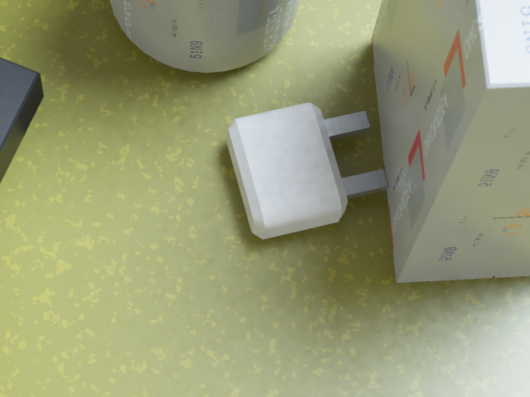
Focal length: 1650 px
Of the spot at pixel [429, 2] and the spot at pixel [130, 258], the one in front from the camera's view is the spot at pixel [429, 2].
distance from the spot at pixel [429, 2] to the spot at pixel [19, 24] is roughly 17 centimetres
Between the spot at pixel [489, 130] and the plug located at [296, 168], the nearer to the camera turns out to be the spot at pixel [489, 130].
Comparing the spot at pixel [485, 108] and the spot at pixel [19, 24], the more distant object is the spot at pixel [19, 24].
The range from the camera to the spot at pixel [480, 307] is 55 centimetres.
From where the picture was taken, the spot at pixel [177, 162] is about 56 centimetres away.
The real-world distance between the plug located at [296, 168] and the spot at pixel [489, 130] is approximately 13 centimetres.
